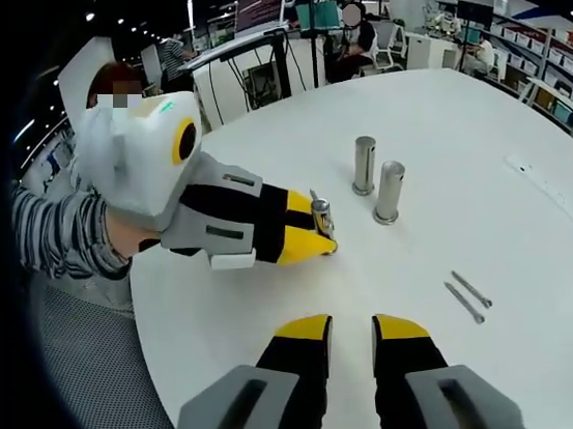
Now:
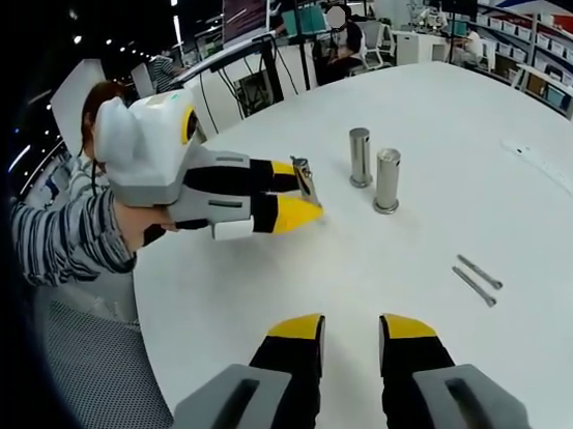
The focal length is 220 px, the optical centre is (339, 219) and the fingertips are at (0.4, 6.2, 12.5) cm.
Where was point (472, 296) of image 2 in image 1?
[462, 312]
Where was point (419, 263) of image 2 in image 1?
[413, 276]
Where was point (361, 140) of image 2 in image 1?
[366, 149]
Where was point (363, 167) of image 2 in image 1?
[366, 175]
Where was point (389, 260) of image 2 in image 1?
[384, 271]
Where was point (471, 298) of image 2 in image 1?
[461, 314]
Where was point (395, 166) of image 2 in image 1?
[398, 180]
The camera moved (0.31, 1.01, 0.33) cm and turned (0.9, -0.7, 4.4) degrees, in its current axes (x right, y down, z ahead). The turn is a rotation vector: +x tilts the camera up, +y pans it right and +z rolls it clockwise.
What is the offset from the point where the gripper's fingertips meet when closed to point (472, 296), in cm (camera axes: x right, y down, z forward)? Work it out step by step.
In image 1: (462, 312)
Lens distortion: too large to triangulate
Depth by eye ≈ 15.1 cm
Right of the camera ≈ 11.1 cm
Down from the camera ≈ 6.4 cm
Offset = (right, down, depth) - fingertips = (11.1, 6.4, 15.1) - (0.4, 6.2, 12.5) = (10.7, 0.2, 2.6) cm
Would closing now pinch that exact spot? no
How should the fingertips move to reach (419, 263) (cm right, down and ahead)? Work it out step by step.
In image 1: (413, 276)
Lens distortion: small
With the camera's turn undone = (413, 276) rotated by (-0.9, 0.7, -4.4) degrees = (421, 274)
Disparity in y = 274 - 263 = 11 px
Pixels from centre = 274 - 219 = 55 px
Depth = (focal length * move down - pixels from centre * move ahead) / disparity = (220 * 1.01 - 55 * 0.33) / 11 = (222.2 - 18.15) / 11 = 204.05 / 11 = 18.6 cm
Right of the camera ≈ 7.1 cm
Down from the camera ≈ 4.0 cm
Offset = (right, down, depth) - fingertips = (7.1, 4.0, 18.6) - (0.4, 6.2, 12.5) = (6.7, -2.2, 6.1) cm
Would closing now pinch that exact spot? no
